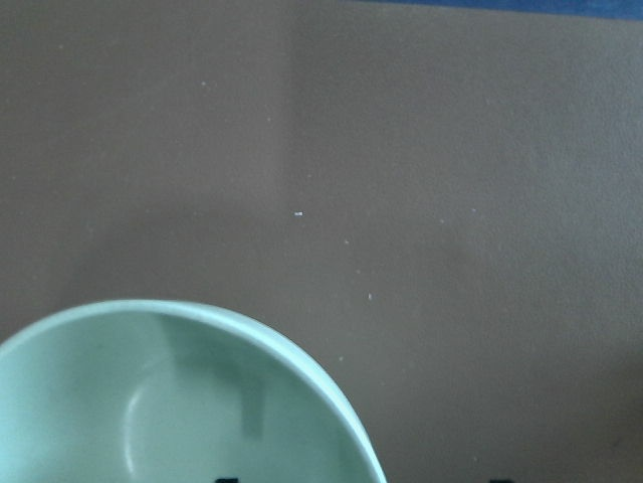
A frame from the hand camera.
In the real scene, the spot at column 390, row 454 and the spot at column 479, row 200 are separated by 4 in, point to point.
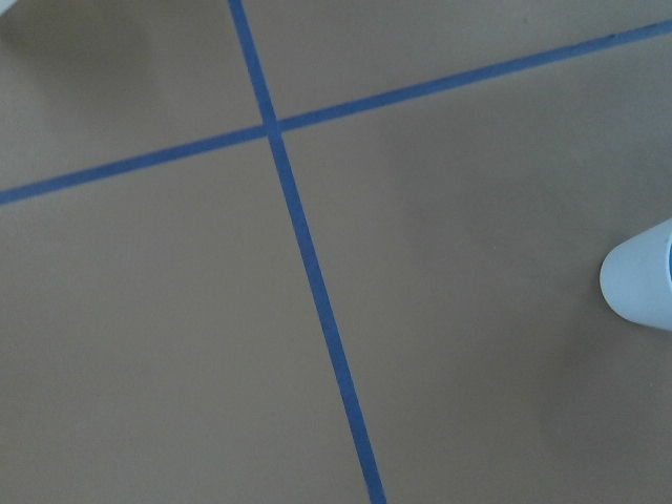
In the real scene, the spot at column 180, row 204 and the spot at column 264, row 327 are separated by 4 in, point to point.
